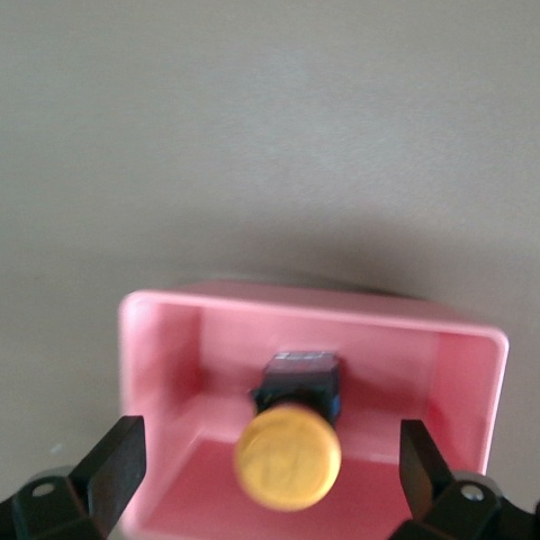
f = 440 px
Q: how far sideways is the yellow cap at pixel 288,456 from the tool tip
A: 4 mm right
Q: State the gripper-frame displacement from the fingertips to the pink box at pixel 198,343.
1) 47 mm left, 12 mm up, 76 mm forward 2) 47 mm right, 12 mm up, 76 mm forward
A: 1) 47 mm left, 12 mm up, 76 mm forward
